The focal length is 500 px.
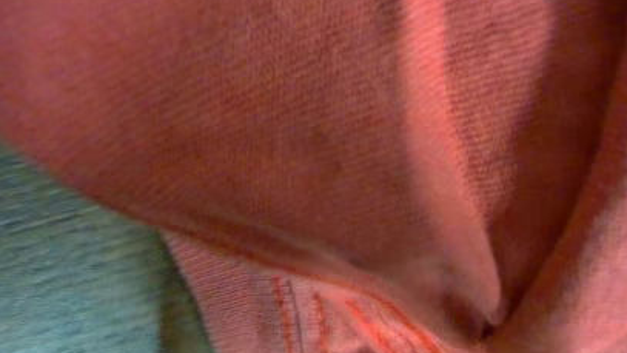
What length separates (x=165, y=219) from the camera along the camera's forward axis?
0.09m

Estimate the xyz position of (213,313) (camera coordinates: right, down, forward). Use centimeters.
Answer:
(-1.9, 2.6, 9.4)

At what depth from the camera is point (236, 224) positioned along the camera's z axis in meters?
0.08

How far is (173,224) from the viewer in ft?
0.28

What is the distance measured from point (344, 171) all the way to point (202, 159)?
2.3cm

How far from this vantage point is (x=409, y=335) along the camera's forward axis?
0.308ft

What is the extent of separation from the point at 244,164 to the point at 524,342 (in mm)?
57

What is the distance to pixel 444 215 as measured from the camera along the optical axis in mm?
83

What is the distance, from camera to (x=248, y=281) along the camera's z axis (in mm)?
92

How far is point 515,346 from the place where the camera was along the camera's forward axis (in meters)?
0.09

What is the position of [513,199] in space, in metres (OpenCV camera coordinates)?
(0.035, 0.004, 0.085)

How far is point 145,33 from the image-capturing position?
76 millimetres

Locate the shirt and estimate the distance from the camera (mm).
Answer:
(470, 161), 84 mm

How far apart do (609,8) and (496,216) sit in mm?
38
